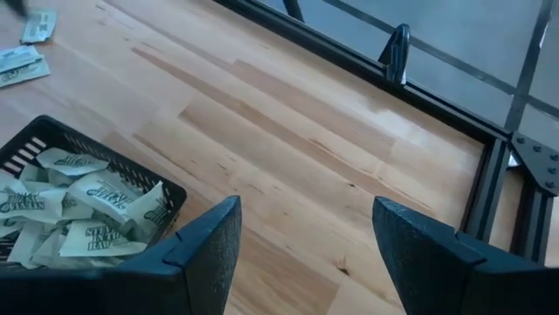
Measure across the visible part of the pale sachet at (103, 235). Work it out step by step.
Real span: about 2.5 cm
Edge pixels: (103, 223), (103, 255)
Span in the image = 255 - 223 = 32 px
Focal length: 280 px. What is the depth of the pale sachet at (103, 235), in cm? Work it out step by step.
Depth = focal length * real span / span in the image = 280 * 2.5 / 32 = 21.9 cm
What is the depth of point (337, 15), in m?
1.76
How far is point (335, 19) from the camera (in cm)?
174.2
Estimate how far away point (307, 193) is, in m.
0.30
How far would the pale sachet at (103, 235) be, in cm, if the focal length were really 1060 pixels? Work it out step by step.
Depth = focal length * real span / span in the image = 1060 * 2.5 / 32 = 82.8 cm
